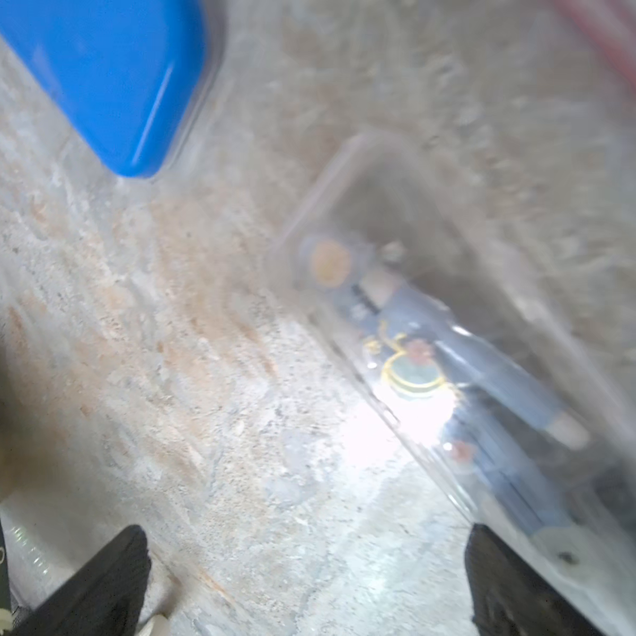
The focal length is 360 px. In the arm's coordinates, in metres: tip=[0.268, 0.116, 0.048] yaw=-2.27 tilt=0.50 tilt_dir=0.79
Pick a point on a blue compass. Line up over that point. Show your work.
Blue compass: pixel (441, 374)
Spot straight below the gripper: (354, 449)
Gap right in the picture ~ 0.024 m
Gap up in the picture ~ 0.036 m
Picture right, in the arm's axes = (cos(yaw), sin(yaw)) = (cos(-2.27), sin(-2.27)) = (-0.644, -0.765)
Picture up, in the arm's axes = (-sin(yaw), cos(yaw)) = (0.765, -0.644)
Move = gap right * picture right + gap up * picture up = 0.024 * (-0.644, -0.765) + 0.036 * (0.765, -0.644) = (0.012, -0.042) m
New position = tip + move = (0.268, 0.116) + (0.012, -0.042) = (0.280, 0.074) m
Distance to move = sqrt(0.012**2 + (-0.042)**2) = 0.044 m
Lined up already (within 0.02 m)? 0.044 >= 0.02, so no
